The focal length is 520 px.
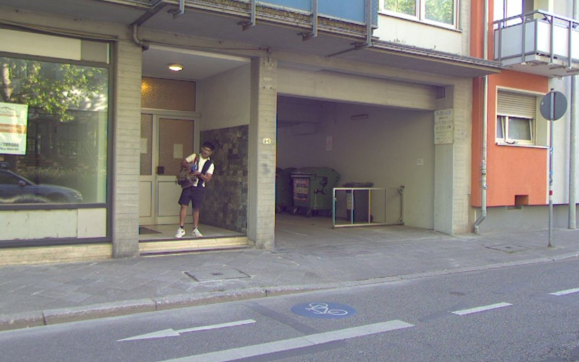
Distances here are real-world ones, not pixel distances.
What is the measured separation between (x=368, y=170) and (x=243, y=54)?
21.1 feet

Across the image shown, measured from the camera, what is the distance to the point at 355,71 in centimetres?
1138

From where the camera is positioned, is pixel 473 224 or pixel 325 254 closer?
pixel 325 254

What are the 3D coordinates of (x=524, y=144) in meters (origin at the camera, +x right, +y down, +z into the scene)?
(5.92, -0.90, 13.61)

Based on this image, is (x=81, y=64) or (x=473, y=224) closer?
(x=81, y=64)

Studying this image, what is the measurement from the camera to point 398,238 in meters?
10.9

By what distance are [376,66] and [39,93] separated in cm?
752

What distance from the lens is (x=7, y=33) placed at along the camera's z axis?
713 cm

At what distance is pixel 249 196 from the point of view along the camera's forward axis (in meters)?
9.51

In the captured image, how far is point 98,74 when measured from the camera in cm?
845

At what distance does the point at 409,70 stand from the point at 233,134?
428 centimetres

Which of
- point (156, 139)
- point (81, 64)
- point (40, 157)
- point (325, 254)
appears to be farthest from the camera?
point (40, 157)

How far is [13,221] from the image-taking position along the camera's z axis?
7.29 metres

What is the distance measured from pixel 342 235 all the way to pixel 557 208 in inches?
297

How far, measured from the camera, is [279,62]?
10230mm

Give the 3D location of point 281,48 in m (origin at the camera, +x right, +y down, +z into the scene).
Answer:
(-0.16, -2.37, 9.67)

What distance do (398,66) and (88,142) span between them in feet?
21.7

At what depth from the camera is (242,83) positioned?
9.66 meters

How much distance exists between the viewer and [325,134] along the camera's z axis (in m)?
16.4

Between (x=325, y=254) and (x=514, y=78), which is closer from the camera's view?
(x=325, y=254)

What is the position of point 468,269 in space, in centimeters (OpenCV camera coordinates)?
(289, 137, 870)

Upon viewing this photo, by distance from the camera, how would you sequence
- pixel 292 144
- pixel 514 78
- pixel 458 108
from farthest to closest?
pixel 292 144, pixel 514 78, pixel 458 108

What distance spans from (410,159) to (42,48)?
921 centimetres
